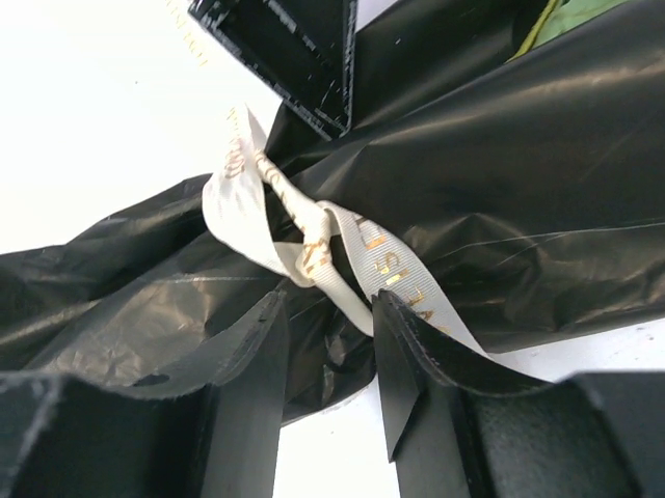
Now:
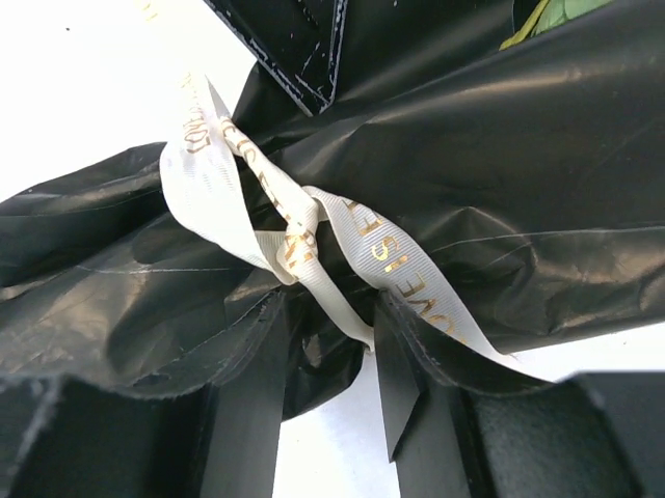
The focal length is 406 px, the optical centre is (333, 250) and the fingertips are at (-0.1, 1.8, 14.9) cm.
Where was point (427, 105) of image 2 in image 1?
[425, 123]
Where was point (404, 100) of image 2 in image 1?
[405, 120]
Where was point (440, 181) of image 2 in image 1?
[444, 191]
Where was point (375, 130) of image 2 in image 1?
[379, 149]
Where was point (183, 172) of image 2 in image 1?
[220, 194]
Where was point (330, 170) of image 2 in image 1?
[343, 187]
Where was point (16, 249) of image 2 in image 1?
[96, 267]
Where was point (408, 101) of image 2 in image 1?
[408, 121]
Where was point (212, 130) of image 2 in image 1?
[247, 159]
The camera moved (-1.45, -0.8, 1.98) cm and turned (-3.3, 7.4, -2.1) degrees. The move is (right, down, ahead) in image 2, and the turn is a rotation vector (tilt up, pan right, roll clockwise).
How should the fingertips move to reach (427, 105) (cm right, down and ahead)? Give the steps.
Same point in image 1: (425, 123)
Lens distortion: small
Corrected for the turn = (425, 123) rotated by (3.3, -7.4, 2.1) degrees = (377, 102)
Shift in x = 377 - 427 = -50 px
Pixels from centre = 377 - 333 = 44 px
Depth = (focal length × move right - pixels from centre × move ahead) / shift = (406 × (-1.45) - 44 × 1.98) / (-50) = (-588.7 - 87.12) / (-50) = -675.82 / (-50) = 13.5 cm
Right of the camera = (x - centre x) × depth / focal length = (427 - 333) × 13.5 / 406 = 3.1 cm
Down from the camera = (y - centre y) × depth / focal length = (105 - 250) × 13.5 / 406 = -4.8 cm
Offset = (right, down, depth) - fingertips = (3.1, -4.8, 13.5) - (-0.1, 1.8, 14.9) = (3.2, -6.6, -1.4) cm
Between the fingers? no
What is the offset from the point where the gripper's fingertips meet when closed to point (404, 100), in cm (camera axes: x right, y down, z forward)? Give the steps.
Same point in image 1: (405, 120)
Lens distortion: small
Corrected for the turn = (405, 120) rotated by (3.3, -7.4, 2.1) degrees = (358, 98)
Shift in x = 358 - 404 = -46 px
Pixels from centre = 358 - 333 = 25 px
Depth = (focal length × move right - pixels from centre × move ahead) / shift = (406 × (-1.45) - 25 × 1.98) / (-46) = (-588.7 - 49.5) / (-46) = -638.2 / (-46) = 13.9 cm
Right of the camera = (x - centre x) × depth / focal length = (404 - 333) × 13.9 / 406 = 2.4 cm
Down from the camera = (y - centre y) × depth / focal length = (100 - 250) × 13.9 / 406 = -5.1 cm
Offset = (right, down, depth) - fingertips = (2.4, -5.1, 13.9) - (-0.1, 1.8, 14.9) = (2.5, -6.9, -1.0) cm
Between the fingers? no
